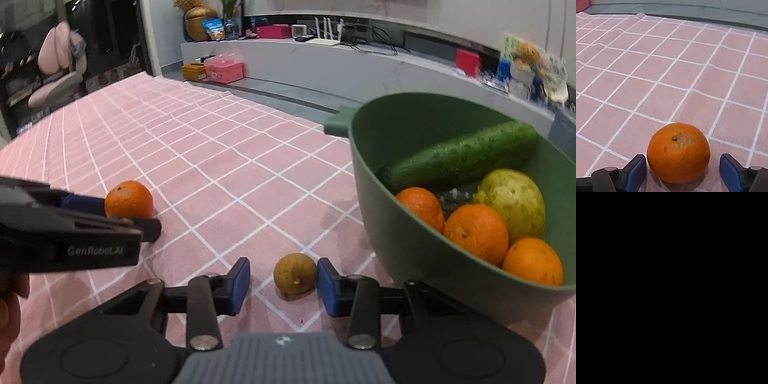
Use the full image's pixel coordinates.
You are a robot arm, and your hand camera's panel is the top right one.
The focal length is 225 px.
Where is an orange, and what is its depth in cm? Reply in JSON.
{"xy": [678, 153], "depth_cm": 13.6}
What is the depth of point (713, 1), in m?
1.37
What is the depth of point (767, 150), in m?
0.17
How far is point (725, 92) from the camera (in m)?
0.22
